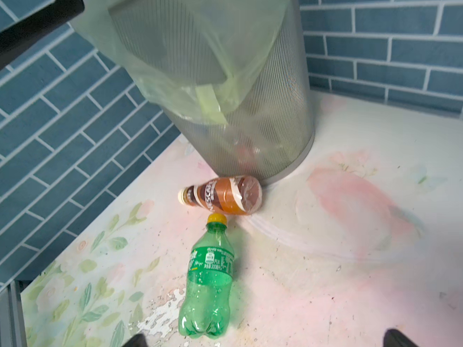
1. To grab the green bottle seen at (209, 279), should the operator jog the gripper to the right or left, as seen in the camera image?
Left.
2. Taking the top-left corner as the origin, which would have the minimum y pixel coordinate, the green bottle seen at (209, 279) or the brown-labelled bottle seen at (225, 195)?
The brown-labelled bottle.
